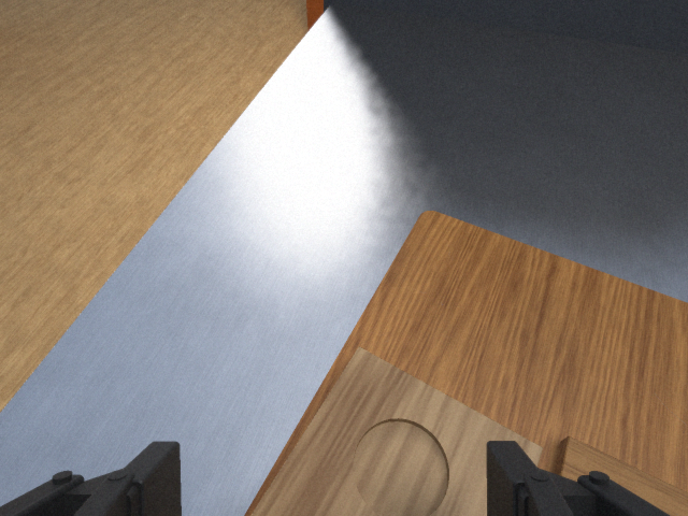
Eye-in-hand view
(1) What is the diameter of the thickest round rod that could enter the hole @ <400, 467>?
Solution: 42 millimetres
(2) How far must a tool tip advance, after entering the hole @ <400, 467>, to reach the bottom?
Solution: 5 millimetres
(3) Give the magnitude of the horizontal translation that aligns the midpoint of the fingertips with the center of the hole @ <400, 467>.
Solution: 33 millimetres
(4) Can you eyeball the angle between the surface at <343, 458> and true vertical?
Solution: 90 deg
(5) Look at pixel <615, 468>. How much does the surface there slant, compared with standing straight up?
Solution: 90 deg
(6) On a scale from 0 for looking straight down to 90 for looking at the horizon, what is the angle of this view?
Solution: 38 deg
